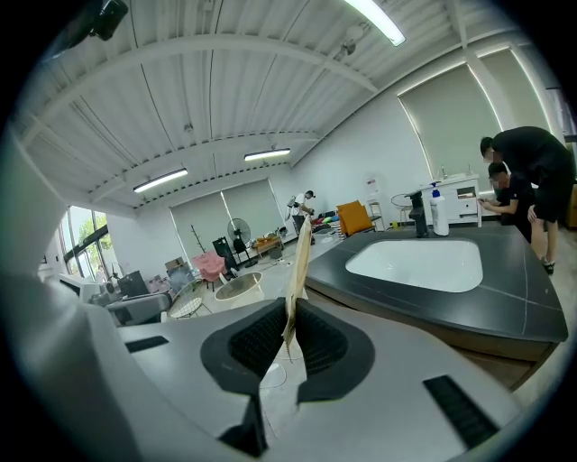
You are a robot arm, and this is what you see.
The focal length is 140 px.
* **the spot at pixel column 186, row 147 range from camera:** 2.06 meters.
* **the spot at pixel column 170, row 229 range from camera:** 3.55 meters.
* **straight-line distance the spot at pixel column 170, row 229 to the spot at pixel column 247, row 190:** 2.92 meters.
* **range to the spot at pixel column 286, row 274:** 2.49 meters.
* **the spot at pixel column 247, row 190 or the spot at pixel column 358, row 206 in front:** The spot at pixel column 358, row 206.
